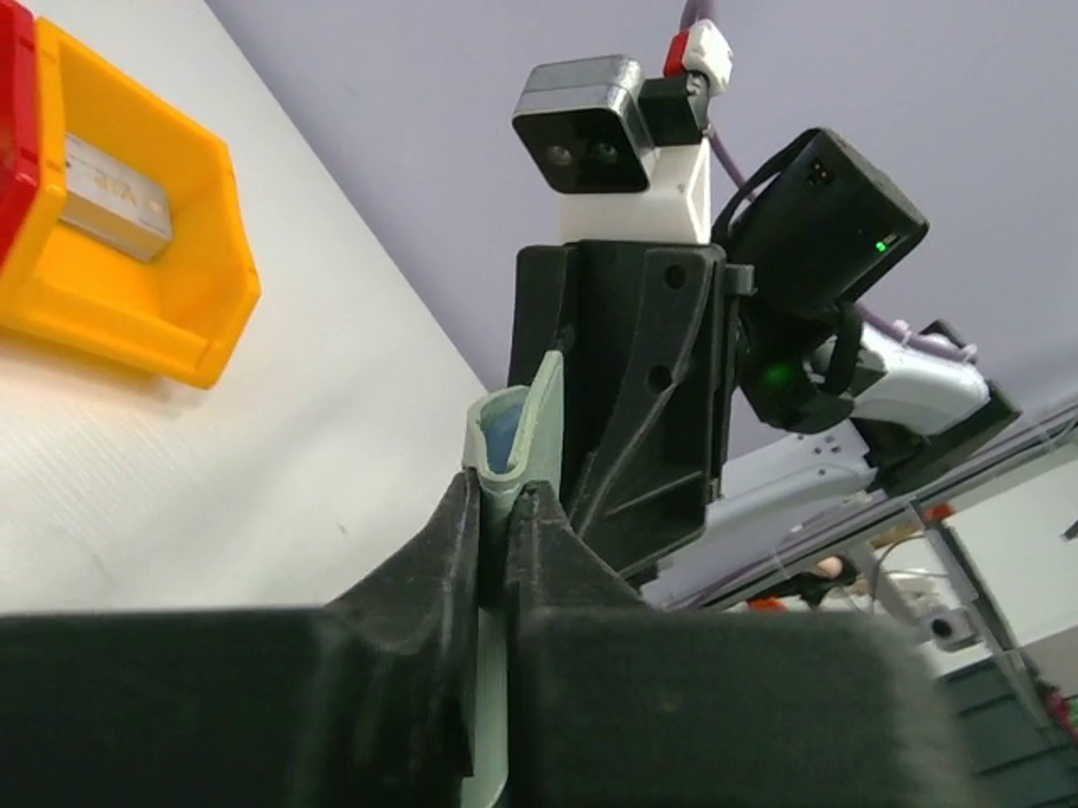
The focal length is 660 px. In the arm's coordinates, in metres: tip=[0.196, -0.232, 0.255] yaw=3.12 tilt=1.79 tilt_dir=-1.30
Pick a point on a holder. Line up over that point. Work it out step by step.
Holder: pixel (514, 435)
Spot straight below the gripper: left of the image
Error right in the image: about -0.009 m (measured in the arm's xy plane; from this camera angle, the point appears right of the landing spot)
Error up in the image: about 0.008 m
Image right, in the arm's axes = (cos(yaw), sin(yaw)) = (cos(3.12), sin(3.12)) = (-1.000, 0.022)
Image up, in the arm's axes = (-sin(yaw), cos(yaw)) = (-0.022, -1.000)
Move = error right * image right + error up * image up = -0.009 * (-1.000, 0.022) + 0.008 * (-0.022, -1.000) = (0.009, -0.008) m
Goal = tip + move = (0.196, -0.232) + (0.009, -0.008) = (0.205, -0.240) m
Length of the move = sqrt(0.009^2 + (-0.008)^2) = 0.012 m
Lined up already (within 0.02 m)? 0.012 < 0.02, so yes
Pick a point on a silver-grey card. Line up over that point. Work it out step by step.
Silver-grey card: pixel (115, 189)
Spot straight below the gripper: left of the image
Error right in the image: about -0.169 m (measured in the arm's xy plane; from this camera angle, the point appears right of the landing spot)
Error up in the image: about 0.307 m
Image right, in the arm's axes = (cos(yaw), sin(yaw)) = (cos(3.12), sin(3.12)) = (-1.000, 0.022)
Image up, in the arm's axes = (-sin(yaw), cos(yaw)) = (-0.022, -1.000)
Move = error right * image right + error up * image up = -0.169 * (-1.000, 0.022) + 0.307 * (-0.022, -1.000) = (0.162, -0.311) m
Goal = tip + move = (0.196, -0.232) + (0.162, -0.311) = (0.358, -0.543) m
Length of the move = sqrt(0.162^2 + (-0.311)^2) = 0.351 m
Lined up already (within 0.02 m)? 0.351 >= 0.02, so no
